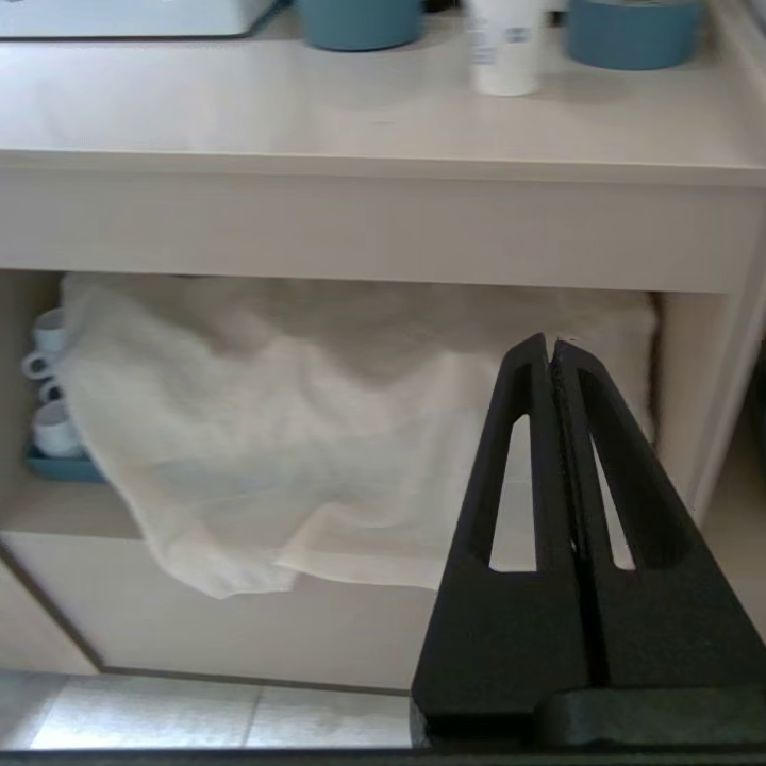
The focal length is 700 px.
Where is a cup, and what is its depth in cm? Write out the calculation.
Position in the image: (56, 437)
Edge pixels: (42, 406), (64, 458)
Span in pixels = √((64 - 42)² + (458 - 406)²) = 56 px
Physical span ≈ 7.0 cm
Distance = focal length · physical span / span in pixels = 700 · 7.0 / 56 = 87.5 cm
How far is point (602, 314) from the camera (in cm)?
78.6
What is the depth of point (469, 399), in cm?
74.6
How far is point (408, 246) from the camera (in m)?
0.52
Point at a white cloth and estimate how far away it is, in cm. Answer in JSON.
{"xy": [279, 397], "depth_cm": 78.0}
